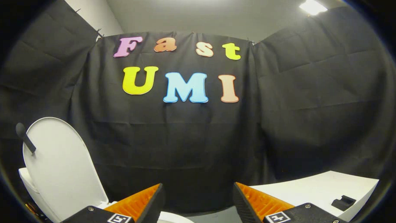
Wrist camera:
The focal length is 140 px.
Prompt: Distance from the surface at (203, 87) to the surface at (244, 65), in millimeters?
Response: 520 mm

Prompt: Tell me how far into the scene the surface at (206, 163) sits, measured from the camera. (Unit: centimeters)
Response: 100.2 cm

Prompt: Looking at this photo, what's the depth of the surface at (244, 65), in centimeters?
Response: 130.2 cm

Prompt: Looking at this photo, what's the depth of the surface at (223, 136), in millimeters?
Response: 1075 mm

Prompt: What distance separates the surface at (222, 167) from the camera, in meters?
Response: 1.016 m

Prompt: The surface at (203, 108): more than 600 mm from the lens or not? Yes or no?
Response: Yes

